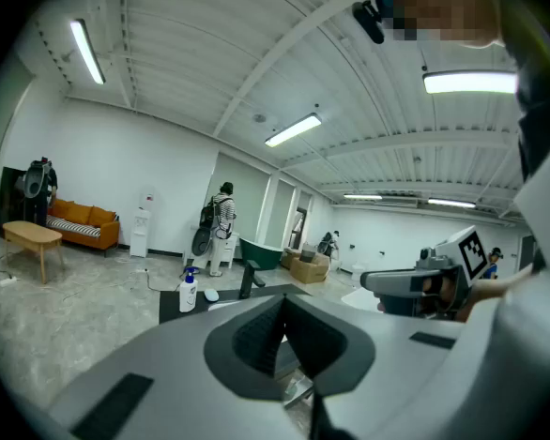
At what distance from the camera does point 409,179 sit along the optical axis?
7.811 ft

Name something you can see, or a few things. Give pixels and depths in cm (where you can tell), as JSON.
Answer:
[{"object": "person", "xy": [223, 230]}, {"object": "orange sofa", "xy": [81, 221]}, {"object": "blue pump", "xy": [187, 292], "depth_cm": 41.3}]

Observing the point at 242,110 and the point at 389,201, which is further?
the point at 389,201

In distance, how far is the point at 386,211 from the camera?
3916mm

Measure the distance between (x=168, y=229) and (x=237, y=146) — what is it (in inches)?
90.01

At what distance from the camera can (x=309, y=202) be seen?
494.6cm

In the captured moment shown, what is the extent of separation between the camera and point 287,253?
12.419 ft

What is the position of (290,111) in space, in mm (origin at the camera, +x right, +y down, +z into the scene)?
(218, -1650, 1843)

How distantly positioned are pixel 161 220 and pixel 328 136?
3476 millimetres

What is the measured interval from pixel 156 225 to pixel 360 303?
348.3cm

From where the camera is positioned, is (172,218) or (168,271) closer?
(168,271)

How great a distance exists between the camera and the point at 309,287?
2.74 meters

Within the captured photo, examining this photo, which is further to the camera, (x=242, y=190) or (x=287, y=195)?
(x=287, y=195)

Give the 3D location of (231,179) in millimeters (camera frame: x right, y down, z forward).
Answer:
(-1040, -963, 3257)

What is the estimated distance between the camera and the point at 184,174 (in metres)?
2.59

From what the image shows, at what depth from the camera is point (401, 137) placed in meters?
1.44

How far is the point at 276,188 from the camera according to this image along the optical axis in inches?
154.85

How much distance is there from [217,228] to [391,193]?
4549 mm
